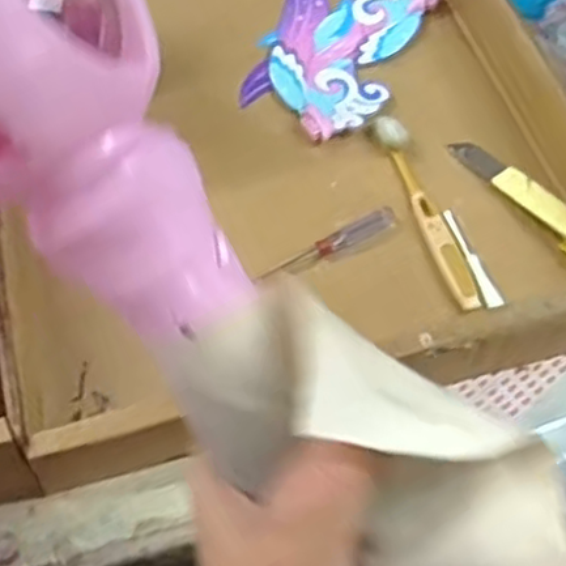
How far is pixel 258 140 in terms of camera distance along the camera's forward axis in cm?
54.7

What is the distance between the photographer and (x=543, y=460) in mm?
255

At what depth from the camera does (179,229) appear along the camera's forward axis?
10.06 inches

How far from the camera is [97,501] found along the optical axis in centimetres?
43.9

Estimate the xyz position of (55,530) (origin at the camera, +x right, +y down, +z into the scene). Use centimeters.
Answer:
(-11.2, 12.0, 43.2)

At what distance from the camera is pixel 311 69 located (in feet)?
1.885

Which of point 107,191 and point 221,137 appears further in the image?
point 221,137

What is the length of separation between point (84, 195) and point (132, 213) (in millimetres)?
15

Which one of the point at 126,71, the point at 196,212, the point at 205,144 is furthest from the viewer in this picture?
the point at 205,144

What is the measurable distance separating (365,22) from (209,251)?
15.25 inches

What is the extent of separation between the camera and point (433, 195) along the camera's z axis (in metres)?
0.525

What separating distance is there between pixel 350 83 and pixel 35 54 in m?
0.383

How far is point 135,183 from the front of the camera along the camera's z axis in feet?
0.814

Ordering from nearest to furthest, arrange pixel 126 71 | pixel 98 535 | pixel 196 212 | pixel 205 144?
pixel 126 71 < pixel 196 212 < pixel 98 535 < pixel 205 144

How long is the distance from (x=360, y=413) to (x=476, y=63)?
407mm

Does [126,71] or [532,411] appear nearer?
[126,71]

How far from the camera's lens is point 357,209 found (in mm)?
515

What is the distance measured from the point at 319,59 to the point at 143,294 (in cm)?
36.7

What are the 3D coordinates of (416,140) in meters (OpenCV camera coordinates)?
(0.086, -0.093, 0.553)

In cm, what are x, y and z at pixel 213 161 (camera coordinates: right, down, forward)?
(-4.4, -7.8, 53.8)

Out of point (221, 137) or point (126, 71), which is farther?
point (221, 137)

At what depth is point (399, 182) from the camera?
528mm

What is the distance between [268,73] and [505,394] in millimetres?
257
